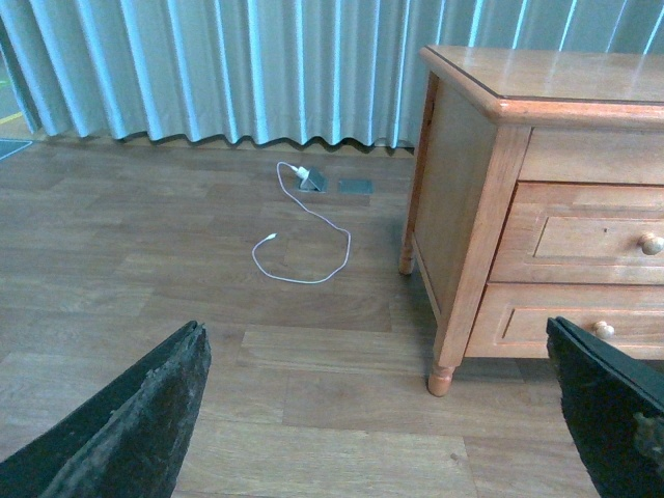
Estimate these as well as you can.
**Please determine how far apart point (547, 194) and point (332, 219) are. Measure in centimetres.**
roughly 81.0 cm

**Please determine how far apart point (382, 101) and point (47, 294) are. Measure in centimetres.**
roughly 133.9 cm

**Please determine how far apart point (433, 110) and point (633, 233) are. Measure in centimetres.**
roughly 37.9 cm

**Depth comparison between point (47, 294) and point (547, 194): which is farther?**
point (47, 294)

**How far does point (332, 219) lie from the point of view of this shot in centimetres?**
roughly 125.5 cm

